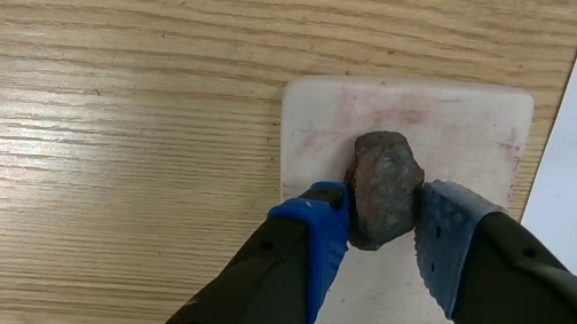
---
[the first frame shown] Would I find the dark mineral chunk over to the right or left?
Right
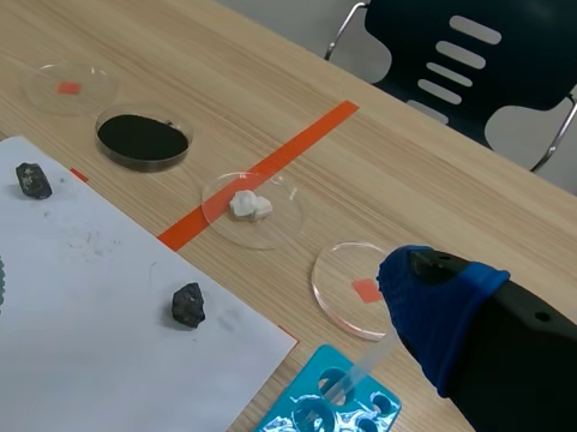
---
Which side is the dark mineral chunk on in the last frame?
Left
